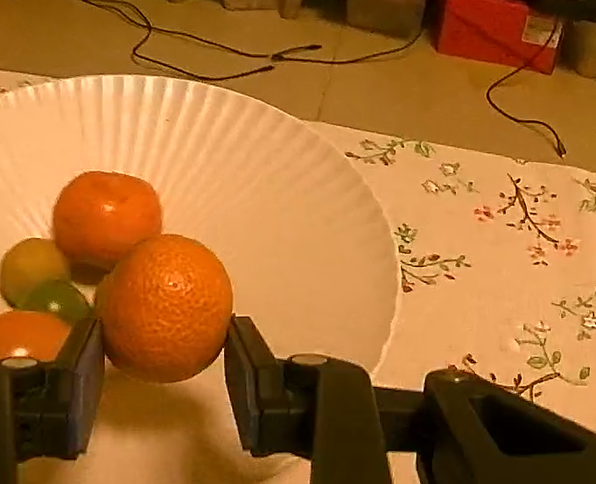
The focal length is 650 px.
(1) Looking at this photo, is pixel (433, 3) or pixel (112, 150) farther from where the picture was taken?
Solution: Pixel (433, 3)
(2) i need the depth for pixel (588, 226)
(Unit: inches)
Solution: 11.9 inches
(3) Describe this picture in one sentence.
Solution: A black gripper holds an orange fruit above a pale, ridged plate with other fruit on it, on a table covered with a floral cloth.
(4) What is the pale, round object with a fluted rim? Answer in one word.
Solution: Plate
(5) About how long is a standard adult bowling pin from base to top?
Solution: A standard bowling pin is about 38 centimetres (15 inches) tall.
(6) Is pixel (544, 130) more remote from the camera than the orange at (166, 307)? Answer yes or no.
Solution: Yes
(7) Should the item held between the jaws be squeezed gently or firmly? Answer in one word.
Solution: Gently
